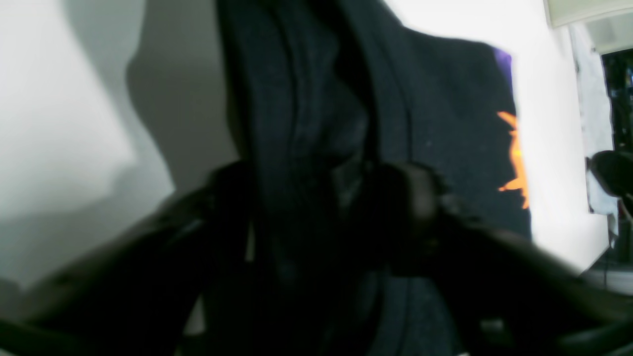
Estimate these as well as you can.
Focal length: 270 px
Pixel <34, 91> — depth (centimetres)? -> About 8.4 centimetres
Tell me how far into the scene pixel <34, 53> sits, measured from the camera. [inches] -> About 3.3 inches
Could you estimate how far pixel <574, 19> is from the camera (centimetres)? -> About 41.7 centimetres
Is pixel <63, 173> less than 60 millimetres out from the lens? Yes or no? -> No
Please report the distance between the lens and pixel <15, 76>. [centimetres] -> About 8.2 centimetres
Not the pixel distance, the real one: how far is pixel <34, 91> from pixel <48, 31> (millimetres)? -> About 22 millimetres
